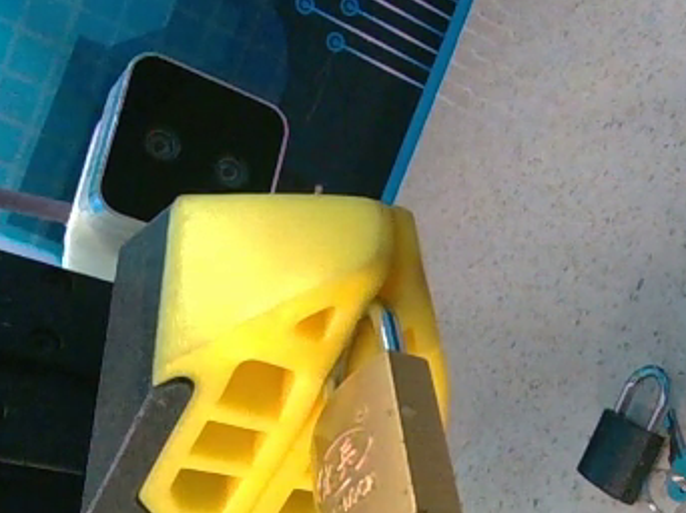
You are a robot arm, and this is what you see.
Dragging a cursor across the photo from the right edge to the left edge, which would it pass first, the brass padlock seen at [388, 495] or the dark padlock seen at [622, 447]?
the dark padlock
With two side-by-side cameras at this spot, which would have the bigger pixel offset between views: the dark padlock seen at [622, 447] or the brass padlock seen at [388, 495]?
the brass padlock
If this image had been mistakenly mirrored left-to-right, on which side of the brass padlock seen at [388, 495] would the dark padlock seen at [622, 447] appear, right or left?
left
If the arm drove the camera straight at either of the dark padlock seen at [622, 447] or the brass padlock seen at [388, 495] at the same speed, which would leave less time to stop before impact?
the brass padlock
